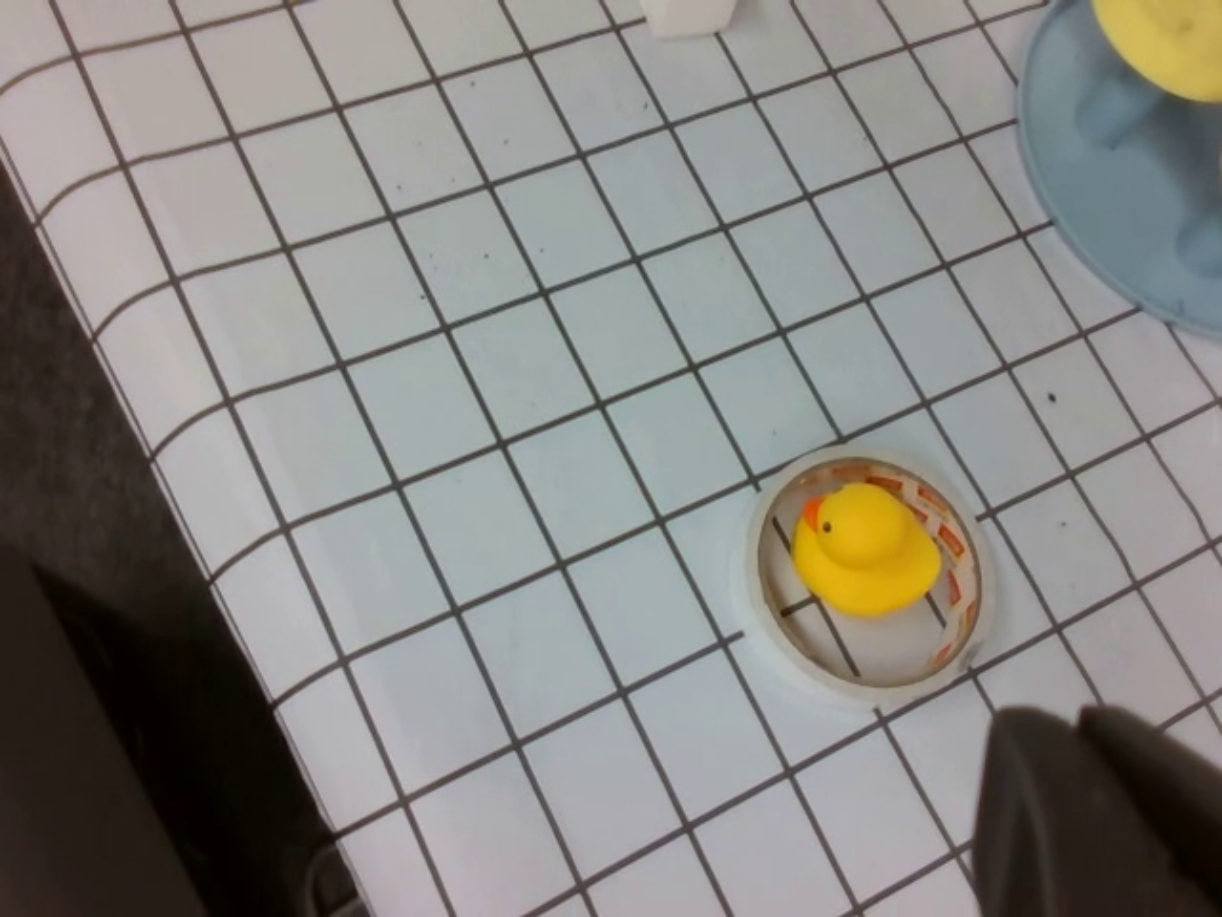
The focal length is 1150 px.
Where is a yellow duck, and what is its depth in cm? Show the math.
Position in the image: (867, 558)
Opposite edges: (811, 501), (912, 602)
Size in pixels = sqrt((912 - 811)^2 + (602 - 501)^2) = 143 px
Real size ≈ 4.9 cm
Distance from the camera = focal length * real size / size in pixels = 1150 * 4.9 / 143 = 39.4 cm
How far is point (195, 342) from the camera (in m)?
0.403
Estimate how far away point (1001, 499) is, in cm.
44.6
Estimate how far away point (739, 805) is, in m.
0.390
